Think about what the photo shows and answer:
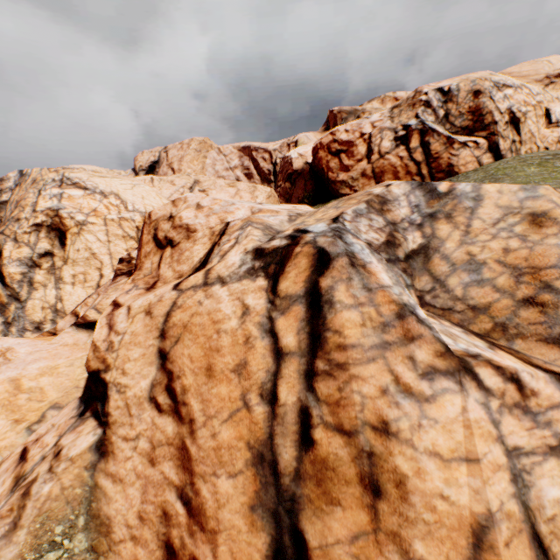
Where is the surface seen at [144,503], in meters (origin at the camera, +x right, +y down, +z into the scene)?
(-2.60, 4.30, 5.38)

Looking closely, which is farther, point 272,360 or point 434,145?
point 434,145

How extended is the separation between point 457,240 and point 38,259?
75.1 feet

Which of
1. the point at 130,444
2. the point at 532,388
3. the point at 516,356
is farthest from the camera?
the point at 130,444

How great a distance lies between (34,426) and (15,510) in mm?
3318

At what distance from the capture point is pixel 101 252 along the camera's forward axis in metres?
19.2

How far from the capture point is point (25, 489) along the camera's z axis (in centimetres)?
535

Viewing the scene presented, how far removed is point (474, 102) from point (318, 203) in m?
25.6

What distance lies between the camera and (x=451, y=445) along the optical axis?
146 inches

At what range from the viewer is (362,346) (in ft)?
14.3

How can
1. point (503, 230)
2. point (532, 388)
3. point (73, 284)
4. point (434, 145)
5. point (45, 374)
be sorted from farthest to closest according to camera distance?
point (434, 145), point (73, 284), point (45, 374), point (503, 230), point (532, 388)

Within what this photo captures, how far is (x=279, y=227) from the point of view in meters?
7.18

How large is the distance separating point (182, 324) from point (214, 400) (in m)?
1.77

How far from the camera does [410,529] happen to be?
11.7 feet

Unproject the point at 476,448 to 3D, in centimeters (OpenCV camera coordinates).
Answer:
(253, 217, 361)

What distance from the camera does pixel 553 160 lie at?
3222cm

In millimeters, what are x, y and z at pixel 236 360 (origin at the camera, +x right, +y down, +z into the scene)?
(-811, 1499, 5242)

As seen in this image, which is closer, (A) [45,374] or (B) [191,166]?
(A) [45,374]

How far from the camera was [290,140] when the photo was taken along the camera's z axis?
64125 millimetres

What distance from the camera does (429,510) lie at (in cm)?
357

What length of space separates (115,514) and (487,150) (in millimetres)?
50431

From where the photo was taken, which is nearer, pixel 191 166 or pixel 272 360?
pixel 272 360

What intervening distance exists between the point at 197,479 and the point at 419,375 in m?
4.28
